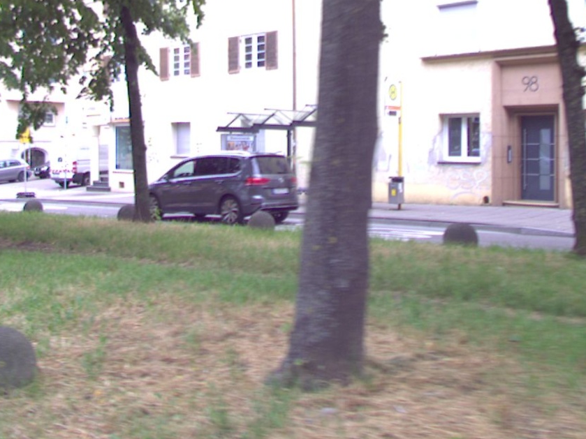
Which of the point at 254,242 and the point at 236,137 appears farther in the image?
the point at 236,137

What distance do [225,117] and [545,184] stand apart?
11.7 meters

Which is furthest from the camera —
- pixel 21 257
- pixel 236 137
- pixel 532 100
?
pixel 236 137

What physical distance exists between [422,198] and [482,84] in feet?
11.9

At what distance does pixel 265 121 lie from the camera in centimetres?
2003

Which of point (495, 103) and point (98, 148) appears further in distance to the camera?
point (98, 148)

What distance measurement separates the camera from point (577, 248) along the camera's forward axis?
7567 mm

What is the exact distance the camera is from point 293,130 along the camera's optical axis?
69.6ft

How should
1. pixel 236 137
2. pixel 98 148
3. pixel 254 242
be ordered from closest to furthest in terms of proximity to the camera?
pixel 254 242 < pixel 236 137 < pixel 98 148

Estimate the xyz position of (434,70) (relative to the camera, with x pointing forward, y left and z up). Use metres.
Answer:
(19.74, -4.07, 4.16)

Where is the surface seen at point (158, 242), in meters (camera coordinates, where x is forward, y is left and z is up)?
(9.65, 1.86, -0.30)

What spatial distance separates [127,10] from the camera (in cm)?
1225

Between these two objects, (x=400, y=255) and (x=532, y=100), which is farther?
(x=532, y=100)

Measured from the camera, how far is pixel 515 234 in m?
13.7

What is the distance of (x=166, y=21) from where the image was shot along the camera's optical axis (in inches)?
529

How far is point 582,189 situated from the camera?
7.82 meters

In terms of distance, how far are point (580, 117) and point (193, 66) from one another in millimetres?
20252

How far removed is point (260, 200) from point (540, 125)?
8.54 meters

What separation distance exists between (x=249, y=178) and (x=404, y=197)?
507 cm

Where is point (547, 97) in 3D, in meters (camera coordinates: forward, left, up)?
(17.91, -6.58, 3.08)

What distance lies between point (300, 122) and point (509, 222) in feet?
33.2

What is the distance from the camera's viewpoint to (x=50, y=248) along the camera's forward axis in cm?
1008

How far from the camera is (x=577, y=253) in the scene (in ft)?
27.7
